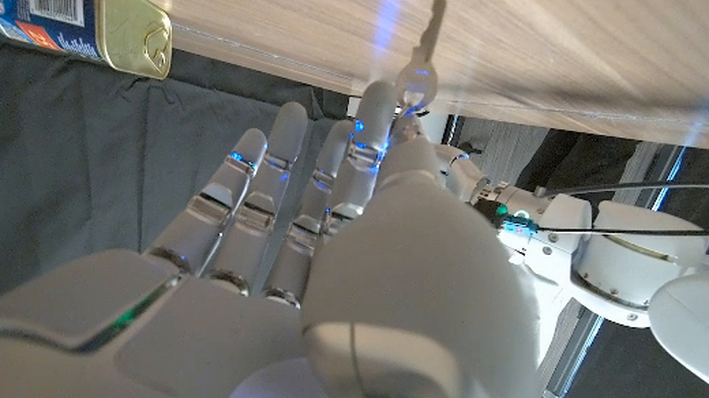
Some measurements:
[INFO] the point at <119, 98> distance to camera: 56cm.
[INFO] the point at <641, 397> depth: 130cm.
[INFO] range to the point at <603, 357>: 139cm.
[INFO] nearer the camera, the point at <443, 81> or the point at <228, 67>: The point at <443, 81>.
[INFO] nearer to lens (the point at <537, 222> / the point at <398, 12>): The point at <398, 12>.
